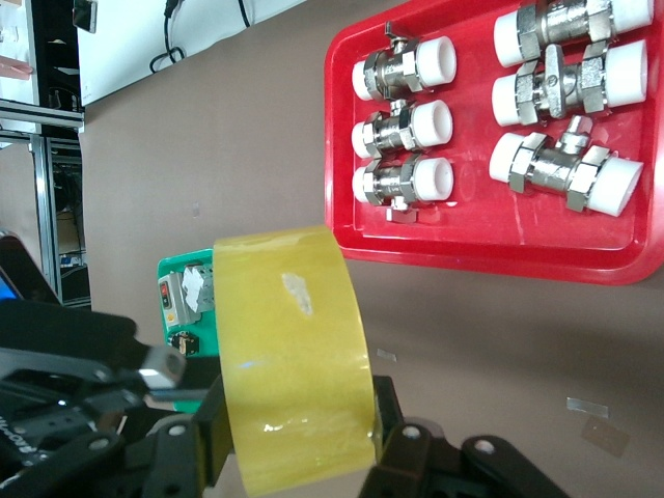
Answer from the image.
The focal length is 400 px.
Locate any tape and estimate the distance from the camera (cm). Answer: (296, 358), 12.9 centimeters
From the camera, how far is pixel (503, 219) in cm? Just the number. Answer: 37.2
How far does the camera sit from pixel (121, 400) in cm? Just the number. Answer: 21.7
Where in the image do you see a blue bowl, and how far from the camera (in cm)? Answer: not in this picture
